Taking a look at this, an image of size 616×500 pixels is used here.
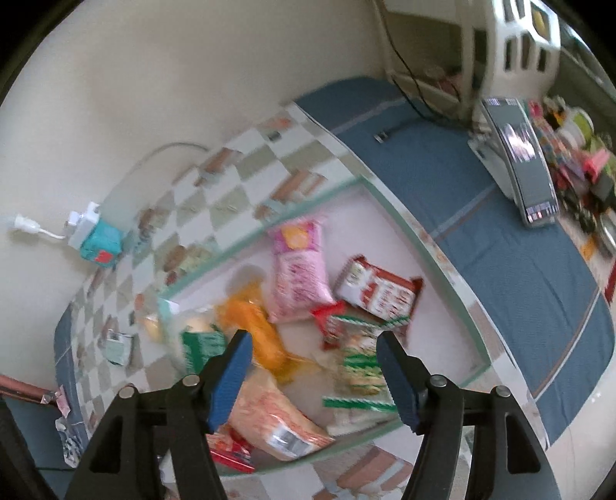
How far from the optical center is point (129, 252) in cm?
37.9

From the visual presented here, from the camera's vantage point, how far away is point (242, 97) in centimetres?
35.2

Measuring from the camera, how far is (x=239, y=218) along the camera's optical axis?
308 millimetres

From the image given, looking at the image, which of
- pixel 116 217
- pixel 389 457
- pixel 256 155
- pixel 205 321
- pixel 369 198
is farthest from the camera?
pixel 116 217

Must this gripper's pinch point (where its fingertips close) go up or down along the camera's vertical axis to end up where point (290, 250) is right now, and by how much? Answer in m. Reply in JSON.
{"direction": "up", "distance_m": 0.055}

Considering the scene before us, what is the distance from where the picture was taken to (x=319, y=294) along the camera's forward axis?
8.02 inches

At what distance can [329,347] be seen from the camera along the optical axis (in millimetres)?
200

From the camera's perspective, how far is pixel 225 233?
305mm

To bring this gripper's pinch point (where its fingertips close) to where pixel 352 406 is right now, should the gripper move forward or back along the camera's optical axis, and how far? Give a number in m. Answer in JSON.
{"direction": "forward", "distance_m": 0.030}

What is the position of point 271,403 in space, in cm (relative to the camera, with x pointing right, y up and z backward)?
(-3.0, -9.8, -15.5)

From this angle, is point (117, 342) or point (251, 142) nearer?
point (117, 342)

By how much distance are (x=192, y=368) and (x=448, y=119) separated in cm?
47.1

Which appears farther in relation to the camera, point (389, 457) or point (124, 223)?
point (124, 223)

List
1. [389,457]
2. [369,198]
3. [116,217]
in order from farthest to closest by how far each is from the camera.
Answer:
[116,217] → [369,198] → [389,457]

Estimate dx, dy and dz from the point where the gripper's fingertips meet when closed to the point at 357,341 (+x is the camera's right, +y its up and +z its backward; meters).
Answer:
(0.033, -0.017, -0.043)

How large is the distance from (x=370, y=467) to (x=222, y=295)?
0.815 feet

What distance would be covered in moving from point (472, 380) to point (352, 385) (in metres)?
0.10

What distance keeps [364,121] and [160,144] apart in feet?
1.24

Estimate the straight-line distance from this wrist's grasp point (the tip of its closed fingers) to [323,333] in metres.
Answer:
0.07

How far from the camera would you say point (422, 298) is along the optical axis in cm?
20.6

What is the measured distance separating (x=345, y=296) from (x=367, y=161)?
19.1 centimetres

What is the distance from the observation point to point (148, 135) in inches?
12.16

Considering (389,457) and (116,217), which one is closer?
(389,457)

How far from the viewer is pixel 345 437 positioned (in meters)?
0.18

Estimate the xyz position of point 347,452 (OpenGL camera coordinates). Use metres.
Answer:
(0.033, -0.171, -0.173)

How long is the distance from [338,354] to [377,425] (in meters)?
0.08

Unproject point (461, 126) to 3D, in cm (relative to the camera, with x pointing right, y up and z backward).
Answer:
(23.3, 22.5, -26.3)
